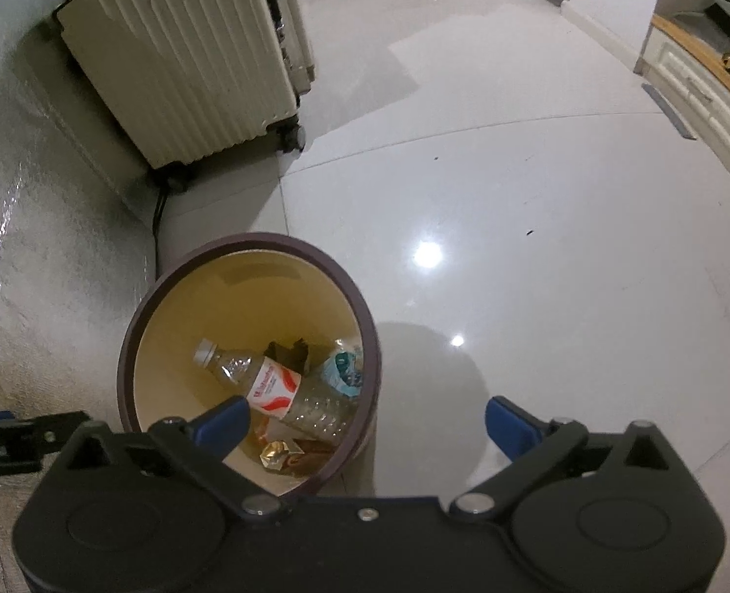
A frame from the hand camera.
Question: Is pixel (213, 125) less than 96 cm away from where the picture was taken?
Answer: Yes.

